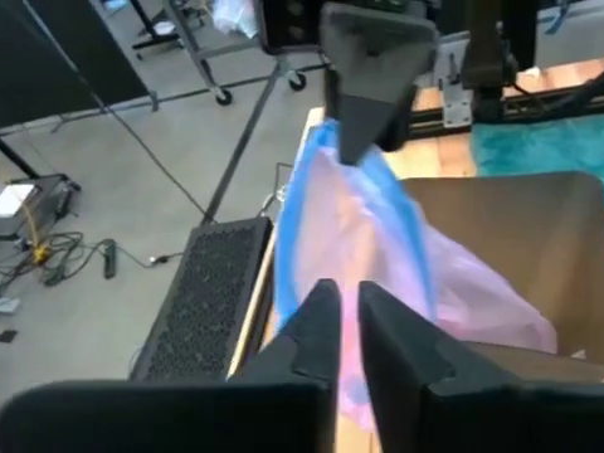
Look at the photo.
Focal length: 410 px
Taking depth into account, the spot at (39, 224) and the spot at (152, 282) are 4.3 ft apart.
The z-distance from the camera to the spot at (39, 224) is 9.3 ft.
The depth of the spot at (32, 76) is 11.9 ft.
Measured from the camera, the spot at (256, 110) is 9.5 ft away.
In this image, the depth of the spot at (462, 361) is roughly 0.2 ft.
Along the camera's viewing axis, the spot at (183, 180) is 8.6 ft out.
